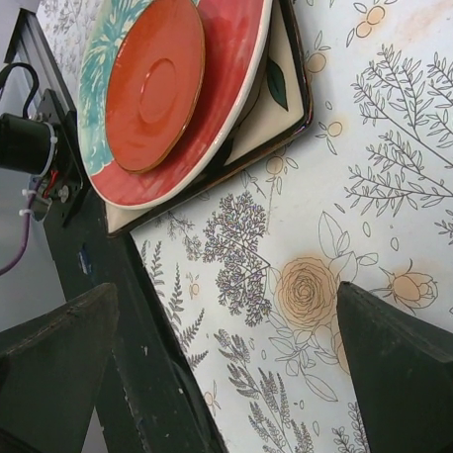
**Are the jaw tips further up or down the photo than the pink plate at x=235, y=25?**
down

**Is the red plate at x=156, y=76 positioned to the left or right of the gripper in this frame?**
left

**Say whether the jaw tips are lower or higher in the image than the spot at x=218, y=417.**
higher

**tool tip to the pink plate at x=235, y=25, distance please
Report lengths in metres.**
0.169

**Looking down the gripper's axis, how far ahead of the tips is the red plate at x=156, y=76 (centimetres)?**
18.6

